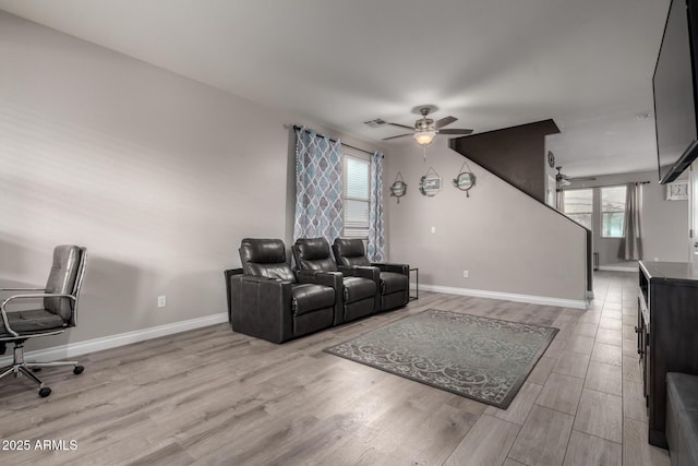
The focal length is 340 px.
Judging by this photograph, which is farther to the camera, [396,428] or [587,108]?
[587,108]

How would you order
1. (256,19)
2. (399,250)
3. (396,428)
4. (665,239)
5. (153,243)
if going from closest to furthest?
(396,428), (256,19), (153,243), (399,250), (665,239)

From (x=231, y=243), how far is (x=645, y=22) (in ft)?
14.3

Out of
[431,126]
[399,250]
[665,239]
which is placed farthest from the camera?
[665,239]

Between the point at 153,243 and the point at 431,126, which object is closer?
the point at 153,243

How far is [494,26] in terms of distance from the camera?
8.87 ft

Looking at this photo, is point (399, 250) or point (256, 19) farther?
point (399, 250)

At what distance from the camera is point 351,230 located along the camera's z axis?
5828 millimetres

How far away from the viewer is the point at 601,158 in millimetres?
7391

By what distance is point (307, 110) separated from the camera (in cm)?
460

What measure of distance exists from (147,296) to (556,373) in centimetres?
367

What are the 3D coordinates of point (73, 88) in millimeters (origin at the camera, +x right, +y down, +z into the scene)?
(-2367, -1237, 2916)

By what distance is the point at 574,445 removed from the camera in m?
1.67

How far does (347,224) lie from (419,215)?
4.72 feet

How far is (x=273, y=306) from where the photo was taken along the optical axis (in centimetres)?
320

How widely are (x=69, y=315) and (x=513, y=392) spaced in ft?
10.1

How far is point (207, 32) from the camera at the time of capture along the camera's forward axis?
2.81 meters

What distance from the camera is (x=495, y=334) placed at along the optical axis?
11.4 feet

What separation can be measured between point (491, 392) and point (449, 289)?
3.71 m

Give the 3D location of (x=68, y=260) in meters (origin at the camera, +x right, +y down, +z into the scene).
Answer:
(-2.02, 0.20, 2.44)

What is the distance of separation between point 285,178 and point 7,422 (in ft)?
11.5

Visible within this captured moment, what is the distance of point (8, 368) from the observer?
2.31 meters

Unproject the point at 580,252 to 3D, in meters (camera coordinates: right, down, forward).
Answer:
(3.23, 0.27, 4.73)
